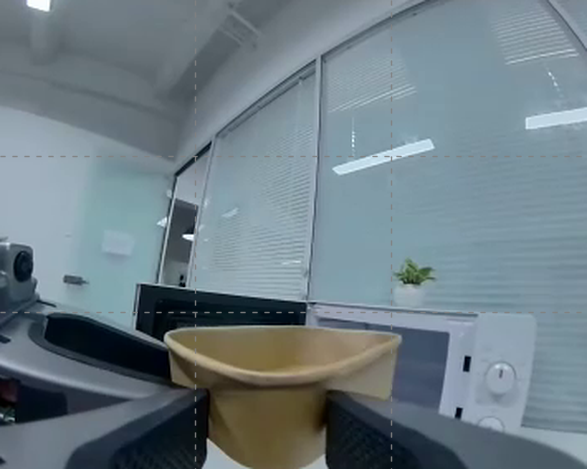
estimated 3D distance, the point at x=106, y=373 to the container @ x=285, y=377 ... 0.07 meters.
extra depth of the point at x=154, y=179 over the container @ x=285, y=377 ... 2.35 meters.
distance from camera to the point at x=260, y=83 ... 1.66 meters.
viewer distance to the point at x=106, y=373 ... 0.07 meters.
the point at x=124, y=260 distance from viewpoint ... 2.08 meters.
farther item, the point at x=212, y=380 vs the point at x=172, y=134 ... The point at x=172, y=134.
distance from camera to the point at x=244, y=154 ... 1.59 meters.
